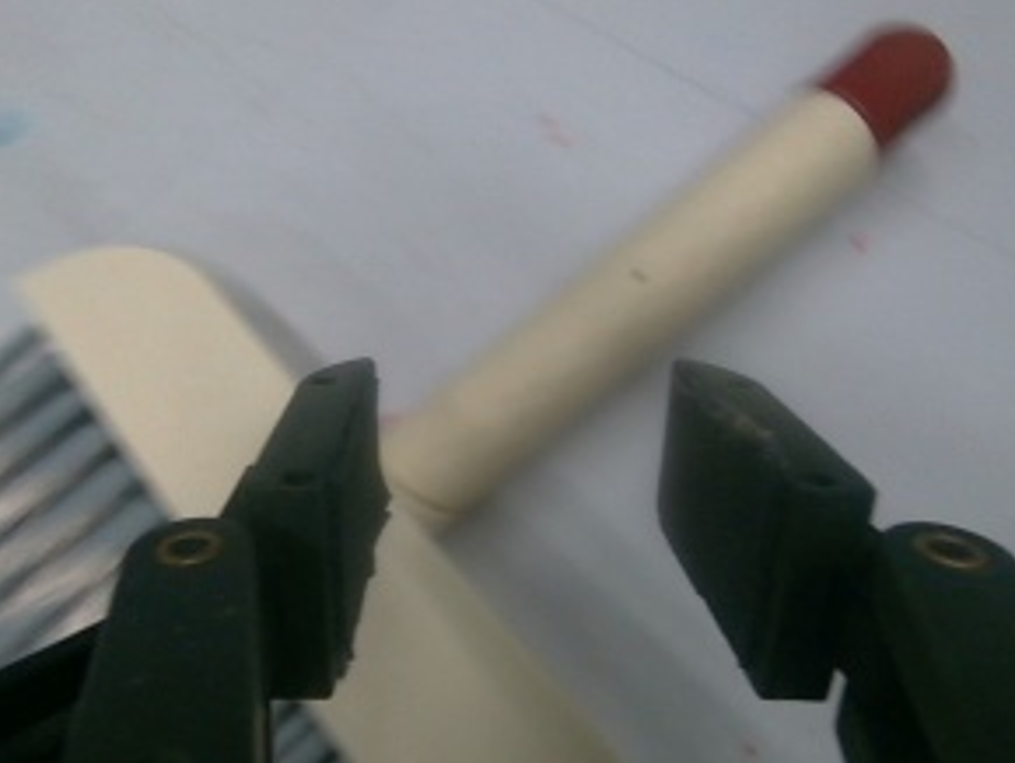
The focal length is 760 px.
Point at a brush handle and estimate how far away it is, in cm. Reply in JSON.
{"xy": [799, 166], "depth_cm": 15.8}
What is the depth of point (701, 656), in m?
0.137
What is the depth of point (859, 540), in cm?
7.0
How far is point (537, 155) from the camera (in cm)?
18.2
